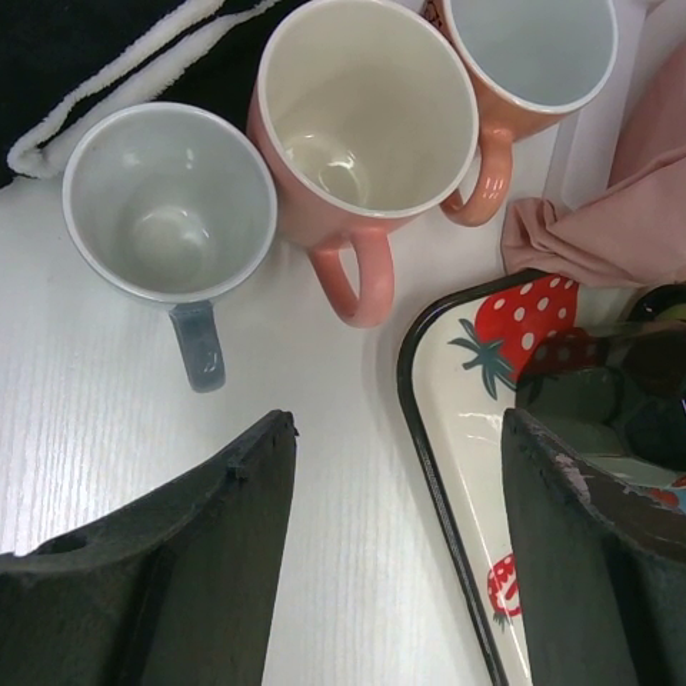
Operator: Pick the item nearer the photo's right edge: the salmon-pink ceramic mug seen at <362, 122> or the handle seen at <190, 315>?
1. the salmon-pink ceramic mug
2. the handle
Robot: 1
Operator: From the camera's view, which side of the handle seen at <190, 315> should I push, left or right, to slide it toward the salmon-pink ceramic mug seen at <362, 122>?
1. left
2. right
Robot: 1
Operator: Reading the image from its top edge downward, does the salmon-pink ceramic mug seen at <362, 122> come after the handle seen at <190, 315>?
1. yes
2. no
Robot: 2
Operator: Suppose the wrist-camera picture is spun 180 degrees. Of the handle seen at <190, 315> or the salmon-pink ceramic mug seen at <362, 122>, which ends up closer to the image's bottom?
1. the salmon-pink ceramic mug
2. the handle
Robot: 1
